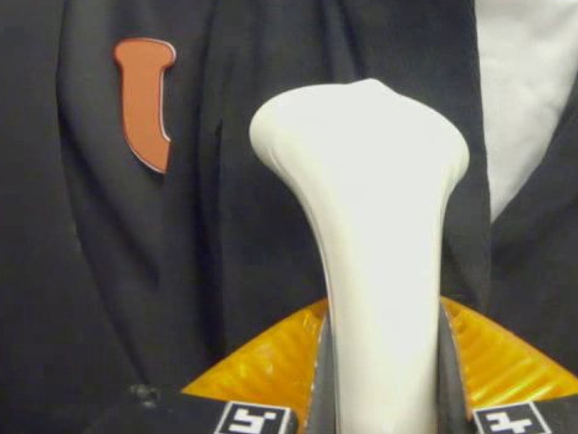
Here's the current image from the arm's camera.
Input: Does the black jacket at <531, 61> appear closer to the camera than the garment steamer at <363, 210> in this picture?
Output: No
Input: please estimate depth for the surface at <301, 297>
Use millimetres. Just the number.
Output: 242
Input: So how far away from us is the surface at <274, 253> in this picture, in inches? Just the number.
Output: 9.4
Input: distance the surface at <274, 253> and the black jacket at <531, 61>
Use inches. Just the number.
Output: 7.5
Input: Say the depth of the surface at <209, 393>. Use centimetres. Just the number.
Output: 9.6
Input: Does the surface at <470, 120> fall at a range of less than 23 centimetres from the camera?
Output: Yes
